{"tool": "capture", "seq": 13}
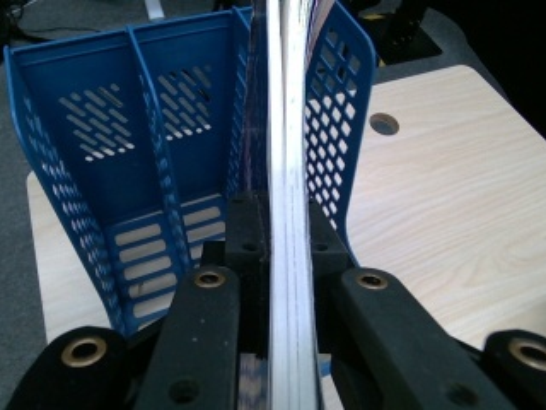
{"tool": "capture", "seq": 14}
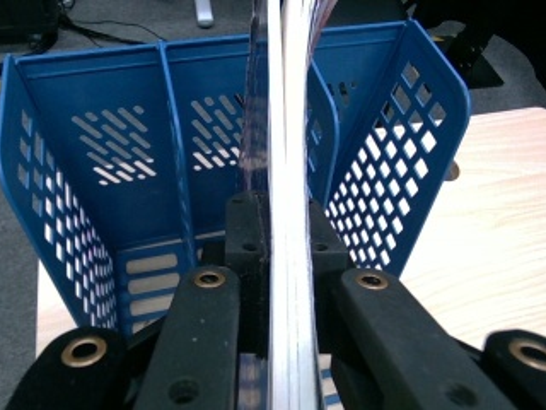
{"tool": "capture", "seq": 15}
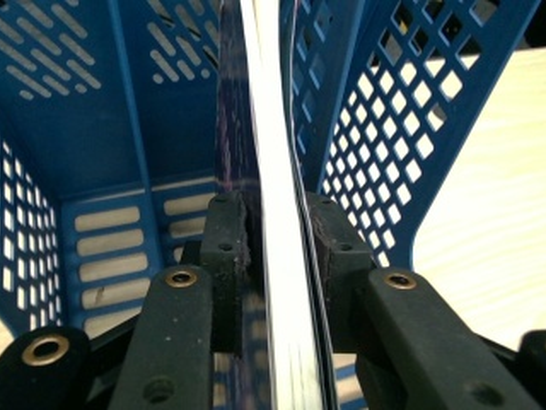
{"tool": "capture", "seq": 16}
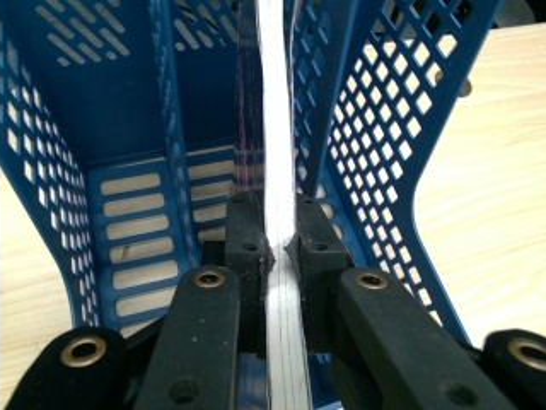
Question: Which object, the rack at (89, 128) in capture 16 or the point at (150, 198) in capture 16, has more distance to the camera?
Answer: The point at (150, 198) in capture 16

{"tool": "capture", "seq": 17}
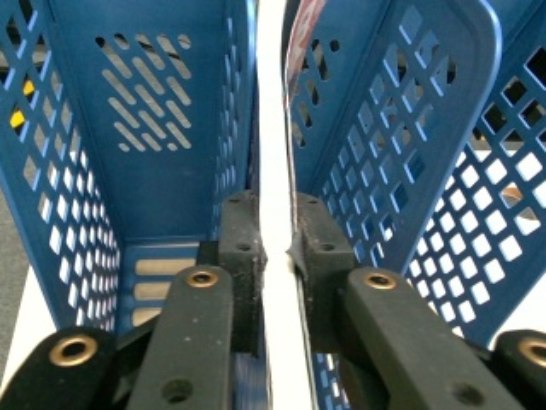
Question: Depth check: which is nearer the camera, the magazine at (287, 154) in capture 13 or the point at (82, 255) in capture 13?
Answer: The magazine at (287, 154) in capture 13

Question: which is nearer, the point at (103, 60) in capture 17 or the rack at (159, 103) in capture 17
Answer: The point at (103, 60) in capture 17

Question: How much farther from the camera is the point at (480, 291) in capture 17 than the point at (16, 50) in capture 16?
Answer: 5 cm

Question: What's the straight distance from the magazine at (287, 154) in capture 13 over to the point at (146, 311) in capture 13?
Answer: About 40 cm

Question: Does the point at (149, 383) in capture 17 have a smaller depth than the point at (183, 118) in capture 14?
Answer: Yes

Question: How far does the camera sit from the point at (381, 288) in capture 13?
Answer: About 7 cm

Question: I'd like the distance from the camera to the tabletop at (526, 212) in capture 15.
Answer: About 43 cm

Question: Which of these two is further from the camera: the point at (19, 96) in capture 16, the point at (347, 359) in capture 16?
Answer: The point at (19, 96) in capture 16

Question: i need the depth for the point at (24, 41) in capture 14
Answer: About 141 cm

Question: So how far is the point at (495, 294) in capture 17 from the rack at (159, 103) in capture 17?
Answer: About 24 cm

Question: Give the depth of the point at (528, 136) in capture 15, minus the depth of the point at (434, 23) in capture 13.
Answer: -138 cm

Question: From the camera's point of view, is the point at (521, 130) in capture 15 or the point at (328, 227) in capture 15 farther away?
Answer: The point at (521, 130) in capture 15

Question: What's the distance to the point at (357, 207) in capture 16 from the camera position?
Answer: About 37 cm

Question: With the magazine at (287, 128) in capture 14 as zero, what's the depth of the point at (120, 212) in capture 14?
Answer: About 28 cm

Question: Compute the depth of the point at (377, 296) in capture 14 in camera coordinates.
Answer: About 7 cm

